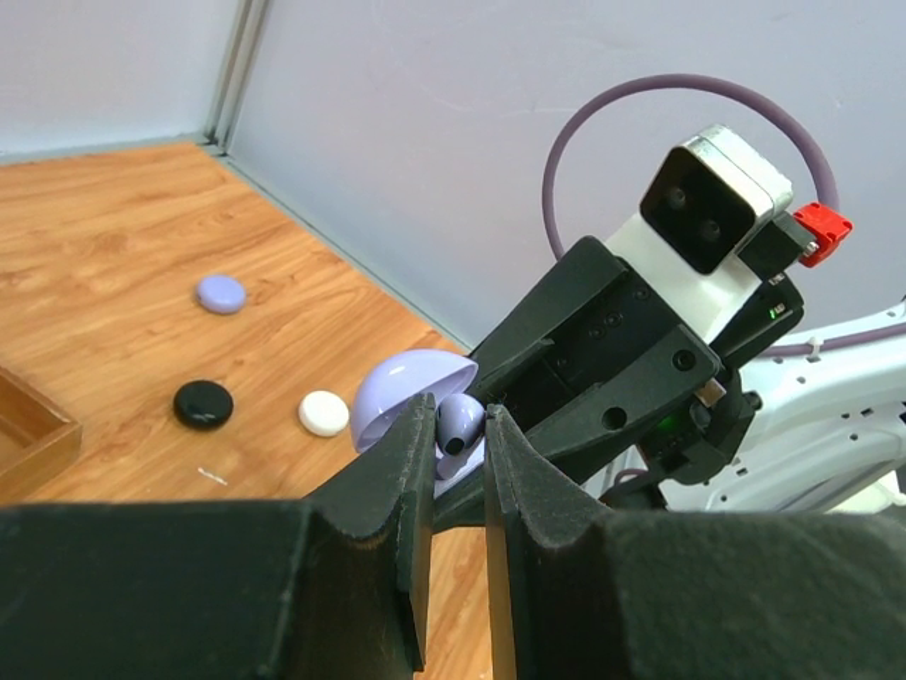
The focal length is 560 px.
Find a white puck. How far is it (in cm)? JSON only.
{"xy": [322, 410], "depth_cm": 53.9}
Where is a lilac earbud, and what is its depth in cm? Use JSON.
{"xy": [460, 411], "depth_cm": 13.7}
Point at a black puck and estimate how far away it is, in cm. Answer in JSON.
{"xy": [203, 403], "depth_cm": 47.6}
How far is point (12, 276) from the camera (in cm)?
48.9
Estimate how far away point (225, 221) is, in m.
0.702
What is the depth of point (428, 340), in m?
0.740
